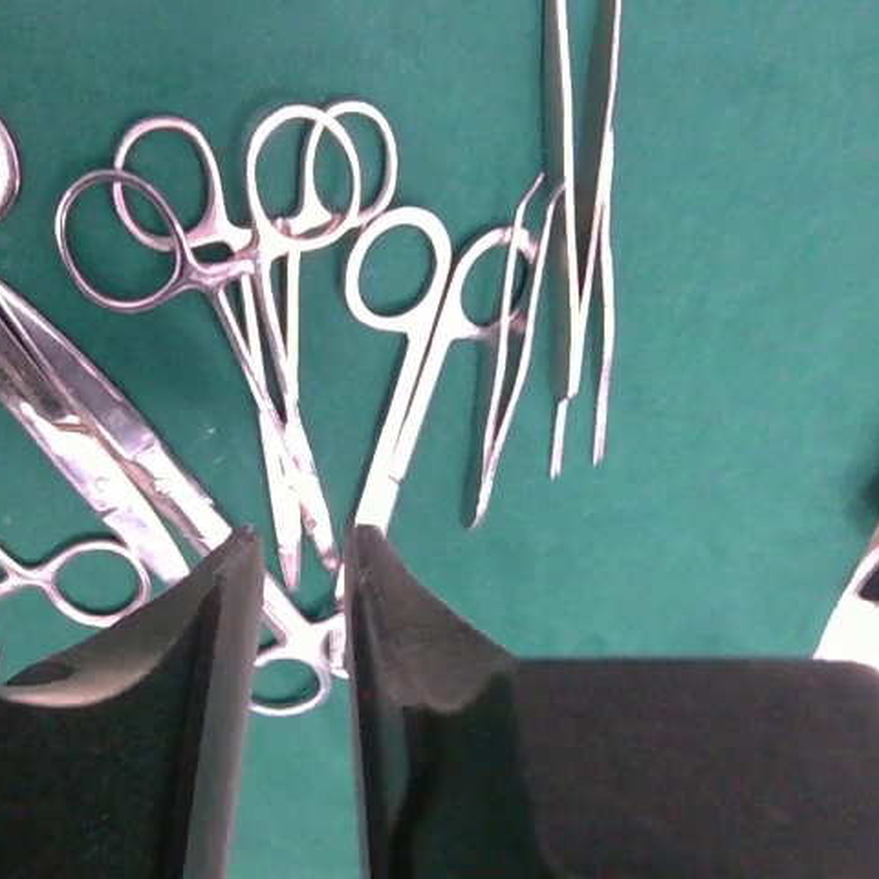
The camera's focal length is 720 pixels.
Estimate how far the green cloth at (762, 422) sits to the left or right of the gripper tips.
a) left by 15.0 centimetres
b) right by 15.0 centimetres
b)

Suppose you drive the end effector forward by 20 centimetres. Would you still come up short of the green cloth?
a) No
b) Yes
a)

